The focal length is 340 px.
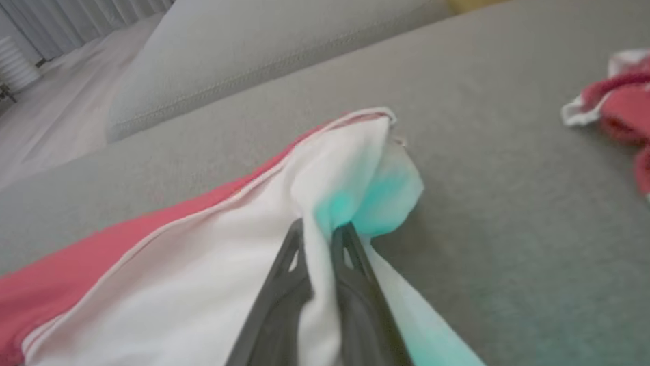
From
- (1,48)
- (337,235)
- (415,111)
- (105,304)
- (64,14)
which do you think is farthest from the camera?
(64,14)

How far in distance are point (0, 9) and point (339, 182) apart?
13.906ft

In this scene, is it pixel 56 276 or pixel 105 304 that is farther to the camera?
pixel 56 276

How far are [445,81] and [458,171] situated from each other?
87 mm

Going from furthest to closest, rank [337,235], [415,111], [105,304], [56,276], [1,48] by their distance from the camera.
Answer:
1. [1,48]
2. [415,111]
3. [56,276]
4. [105,304]
5. [337,235]

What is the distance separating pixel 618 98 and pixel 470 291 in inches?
3.68

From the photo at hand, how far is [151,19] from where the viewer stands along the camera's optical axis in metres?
2.96

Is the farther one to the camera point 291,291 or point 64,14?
point 64,14

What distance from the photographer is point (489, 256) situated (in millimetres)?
125

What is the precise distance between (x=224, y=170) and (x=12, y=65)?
3354mm

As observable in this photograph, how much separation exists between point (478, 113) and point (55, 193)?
31.2 cm

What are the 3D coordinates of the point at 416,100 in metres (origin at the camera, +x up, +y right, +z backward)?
(0.050, 0.056, -0.212)

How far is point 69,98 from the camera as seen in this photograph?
1953 mm

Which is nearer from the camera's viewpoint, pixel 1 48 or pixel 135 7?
pixel 1 48

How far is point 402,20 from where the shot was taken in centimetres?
45.6

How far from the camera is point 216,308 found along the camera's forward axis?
0.361 feet

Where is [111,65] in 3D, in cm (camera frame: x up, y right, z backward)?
(77.6, -140.7, -221.4)

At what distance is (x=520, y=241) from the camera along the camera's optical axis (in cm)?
12.6

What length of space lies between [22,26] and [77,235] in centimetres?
408.1

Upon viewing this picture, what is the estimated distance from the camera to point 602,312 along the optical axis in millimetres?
103

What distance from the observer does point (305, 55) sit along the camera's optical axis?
1.494 feet

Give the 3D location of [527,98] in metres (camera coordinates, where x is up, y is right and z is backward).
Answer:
(0.046, 0.109, -0.185)

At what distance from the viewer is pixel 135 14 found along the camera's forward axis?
310.2 centimetres
